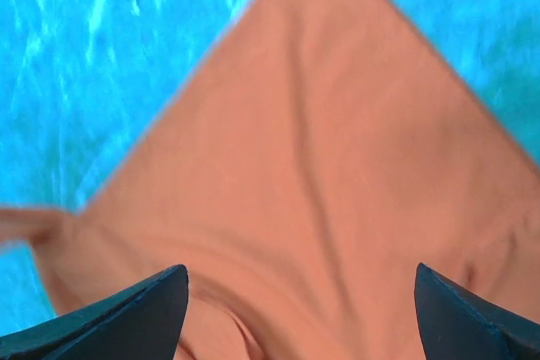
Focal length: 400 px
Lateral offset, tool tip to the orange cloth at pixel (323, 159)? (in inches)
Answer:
right by 0.5 inches
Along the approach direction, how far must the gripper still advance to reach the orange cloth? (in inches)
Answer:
5.5 inches
